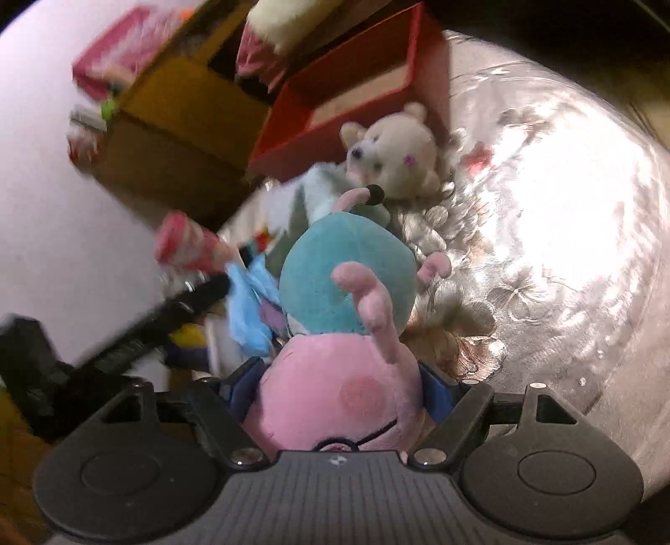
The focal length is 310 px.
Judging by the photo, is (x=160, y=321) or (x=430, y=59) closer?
(x=160, y=321)

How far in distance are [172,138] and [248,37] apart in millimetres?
434

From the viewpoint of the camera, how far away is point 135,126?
0.686 meters

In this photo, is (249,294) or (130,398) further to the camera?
(249,294)

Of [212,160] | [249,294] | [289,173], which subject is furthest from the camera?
[212,160]

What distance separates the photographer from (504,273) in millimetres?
203

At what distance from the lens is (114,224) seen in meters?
0.979

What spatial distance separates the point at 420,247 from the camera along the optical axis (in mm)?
261

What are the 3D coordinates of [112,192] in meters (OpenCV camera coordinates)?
(-0.911, -0.401, 0.973)

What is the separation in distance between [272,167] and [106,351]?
0.356 meters

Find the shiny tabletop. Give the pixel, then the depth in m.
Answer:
[565, 235], 0.174 m

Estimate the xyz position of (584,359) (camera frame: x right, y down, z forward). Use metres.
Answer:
(0.156, 0.043, 0.149)

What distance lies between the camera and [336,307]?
0.380 feet

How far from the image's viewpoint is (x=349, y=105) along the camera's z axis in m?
0.406

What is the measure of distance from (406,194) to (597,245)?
0.164 meters

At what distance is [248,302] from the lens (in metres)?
0.319

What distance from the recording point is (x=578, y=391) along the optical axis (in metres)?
0.146

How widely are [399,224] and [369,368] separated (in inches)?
8.00
